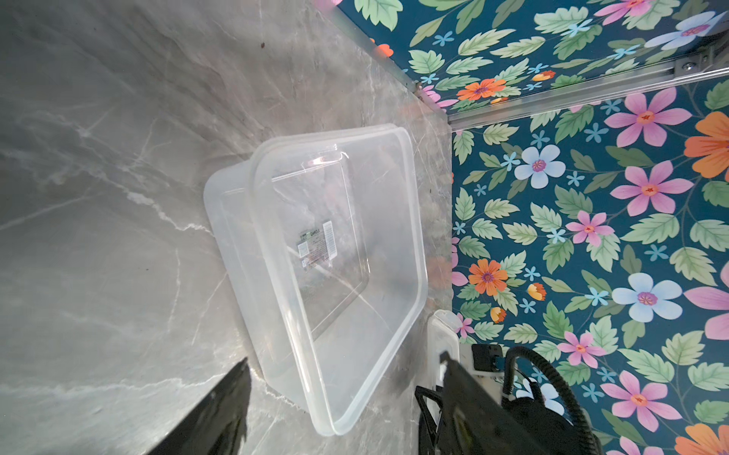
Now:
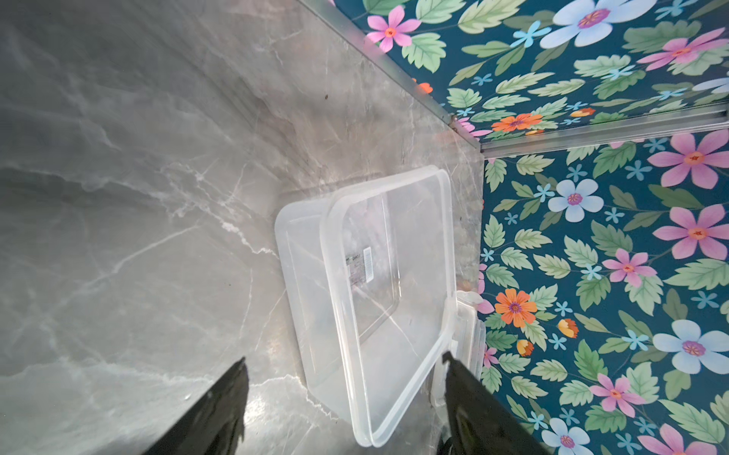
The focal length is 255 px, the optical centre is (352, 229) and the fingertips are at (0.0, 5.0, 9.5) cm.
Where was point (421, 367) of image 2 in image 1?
[391, 343]
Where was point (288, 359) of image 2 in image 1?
[238, 351]
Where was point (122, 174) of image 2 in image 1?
out of view
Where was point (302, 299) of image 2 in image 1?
[249, 282]
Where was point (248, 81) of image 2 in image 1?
[148, 13]
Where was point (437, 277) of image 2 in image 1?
[407, 249]
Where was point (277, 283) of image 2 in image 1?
[215, 264]
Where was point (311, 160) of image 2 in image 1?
[249, 120]
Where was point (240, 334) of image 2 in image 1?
[168, 327]
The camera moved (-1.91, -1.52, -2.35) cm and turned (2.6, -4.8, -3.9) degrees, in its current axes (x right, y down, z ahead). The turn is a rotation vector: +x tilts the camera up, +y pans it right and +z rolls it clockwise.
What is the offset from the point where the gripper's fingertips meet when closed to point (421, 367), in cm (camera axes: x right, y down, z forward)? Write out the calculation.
Same point in image 1: (391, 343)
Lens distortion: small
Corrected for the turn = (391, 343) rotated by (-2.6, 4.8, 3.9) degrees = (406, 362)
Disparity in x = 406 - 421 = -15 px
Pixels from centre = 406 - 352 = 54 px
Depth = (focal length * move right - pixels from centre * move ahead) / disparity = (255 * (-1.91) - 54 * (-2.35)) / (-15) = (-487.05 - (-126.9)) / (-15) = -360.15 / (-15) = 24.0 cm
Right of the camera ≈ 6.5 cm
Down from the camera ≈ 12.3 cm
From the fingertips = (right, down, depth) - fingertips = (6.5, 12.3, 24.0) - (0.0, 5.0, 9.5) = (6.5, 7.3, 14.5) cm
Between the fingers? no
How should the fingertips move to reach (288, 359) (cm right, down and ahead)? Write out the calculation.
Same point in image 1: (238, 351)
Lens distortion: small
Corrected for the turn = (238, 351) rotated by (-2.6, 4.8, 3.9) degrees = (252, 354)
Disparity in x = 252 - 288 = -36 px
Pixels from centre = 252 - 352 = -100 px
Depth = (focal length * move right - pixels from centre * move ahead) / disparity = (255 * (-1.91) - (-100) * (-2.35)) / (-36) = (-487.05 - 235) / (-36) = -722.05 / (-36) = 20.1 cm
Right of the camera ≈ -5.1 cm
Down from the camera ≈ 9.6 cm
From the fingertips = (right, down, depth) - fingertips = (-5.1, 9.6, 20.1) - (0.0, 5.0, 9.5) = (-5.1, 4.6, 10.6) cm
Between the fingers? no
